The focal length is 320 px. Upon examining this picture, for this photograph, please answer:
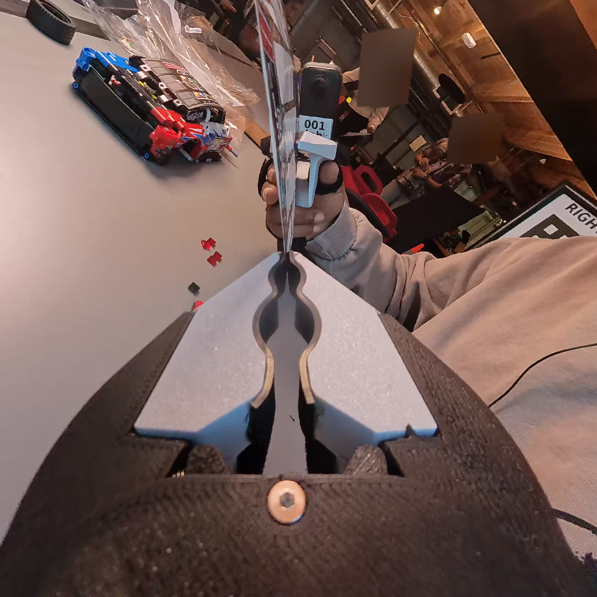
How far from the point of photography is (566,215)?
0.750m

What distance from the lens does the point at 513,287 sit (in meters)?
0.364

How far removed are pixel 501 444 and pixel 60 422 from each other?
0.169 m

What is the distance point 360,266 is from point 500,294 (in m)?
0.172

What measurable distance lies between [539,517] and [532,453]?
247 mm

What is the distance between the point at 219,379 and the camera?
75 mm

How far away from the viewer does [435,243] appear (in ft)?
11.174

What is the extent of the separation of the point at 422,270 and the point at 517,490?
1.580 ft

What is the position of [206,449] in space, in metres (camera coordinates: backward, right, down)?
(-0.061, -0.018, 0.028)

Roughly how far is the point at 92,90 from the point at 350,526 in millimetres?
414

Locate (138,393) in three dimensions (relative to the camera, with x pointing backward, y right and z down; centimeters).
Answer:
(-7.2, -3.6, 2.1)

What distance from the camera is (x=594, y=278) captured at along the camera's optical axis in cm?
32.2

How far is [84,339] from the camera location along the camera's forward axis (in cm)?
17.2

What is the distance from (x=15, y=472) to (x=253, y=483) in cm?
13.0

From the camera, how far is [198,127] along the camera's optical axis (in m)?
0.367

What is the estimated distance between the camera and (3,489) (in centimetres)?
11.9

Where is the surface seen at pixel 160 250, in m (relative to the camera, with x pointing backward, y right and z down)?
(-0.262, -0.117, -0.042)

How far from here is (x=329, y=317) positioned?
9.5 cm
